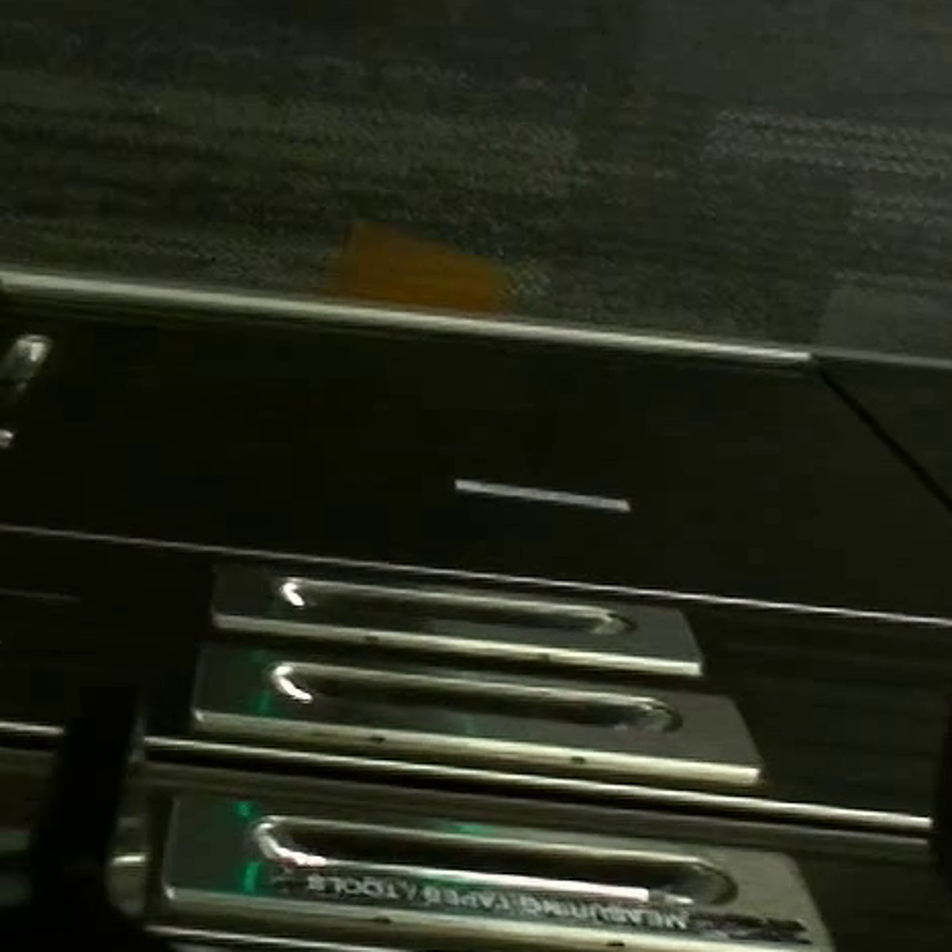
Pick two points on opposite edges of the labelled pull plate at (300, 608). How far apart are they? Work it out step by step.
True size ≈ 19.7 cm
Edge pixels: (212, 598), (695, 645)
Size in the image = √((695 - 212)² + (645 - 598)²) = 485 px
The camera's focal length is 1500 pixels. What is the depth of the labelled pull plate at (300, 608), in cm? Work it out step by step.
Distance = focal length · true size / size in the image = 1500 · 19.7 / 485 = 60.9 cm
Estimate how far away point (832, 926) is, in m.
0.461
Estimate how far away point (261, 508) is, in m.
0.719
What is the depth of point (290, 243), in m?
1.197
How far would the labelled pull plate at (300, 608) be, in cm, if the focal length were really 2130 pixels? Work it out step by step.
Distance = focal length · true size / size in the image = 2130 · 19.7 / 485 = 86.5 cm
